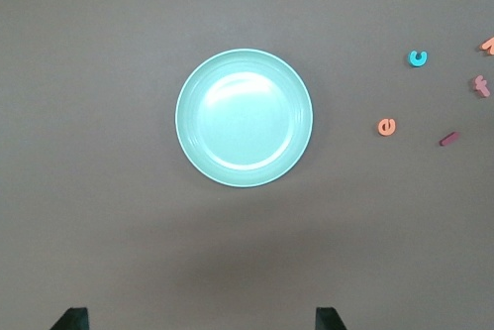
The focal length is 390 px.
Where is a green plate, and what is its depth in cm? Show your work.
Location: (243, 106)
Opposite edges: (175, 117), (312, 117)
Apparent size = 312 - 175 = 137 px
Actual size ≈ 19.7 cm
Depth = focal length · actual size / apparent size = 390 · 19.7 / 137 = 56.1 cm
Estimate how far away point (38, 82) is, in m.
0.573
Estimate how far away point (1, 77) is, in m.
0.572
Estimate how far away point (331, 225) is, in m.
0.597
